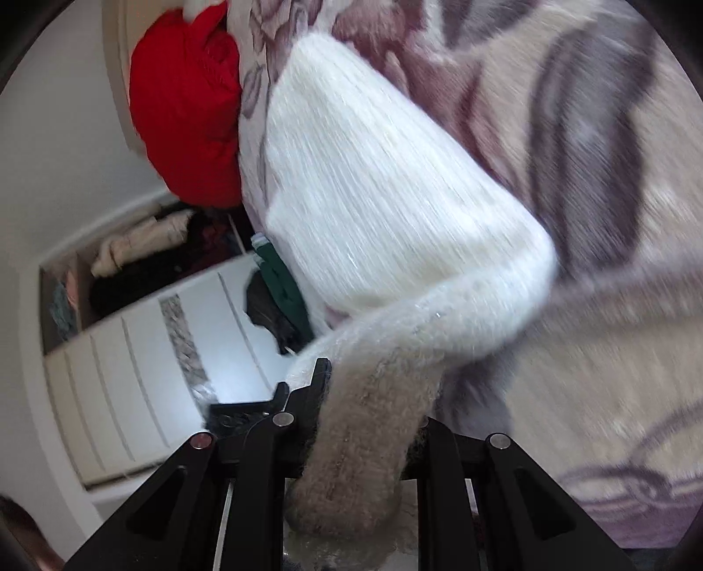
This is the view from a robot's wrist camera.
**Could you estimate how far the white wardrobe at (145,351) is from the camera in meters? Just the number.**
1.23

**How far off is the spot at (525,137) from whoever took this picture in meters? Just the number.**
0.13

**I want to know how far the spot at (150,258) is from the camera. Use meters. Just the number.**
1.56

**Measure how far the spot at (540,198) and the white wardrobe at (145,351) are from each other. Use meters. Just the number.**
1.72

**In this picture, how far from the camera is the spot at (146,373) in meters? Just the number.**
1.19

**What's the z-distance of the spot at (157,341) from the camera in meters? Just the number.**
1.27

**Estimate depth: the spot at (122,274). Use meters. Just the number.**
1.45

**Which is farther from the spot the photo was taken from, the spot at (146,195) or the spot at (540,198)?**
spot at (146,195)

